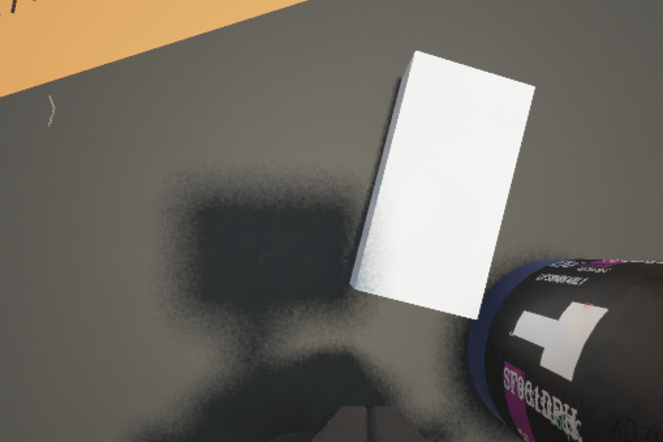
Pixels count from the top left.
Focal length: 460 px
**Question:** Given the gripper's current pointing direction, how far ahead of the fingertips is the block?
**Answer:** about 2.1 inches

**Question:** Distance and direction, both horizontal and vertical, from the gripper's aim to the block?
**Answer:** right 0.8 inches; up 1.4 inches

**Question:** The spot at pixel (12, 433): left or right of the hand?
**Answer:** left

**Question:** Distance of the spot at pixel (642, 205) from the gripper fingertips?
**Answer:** about 4.8 inches

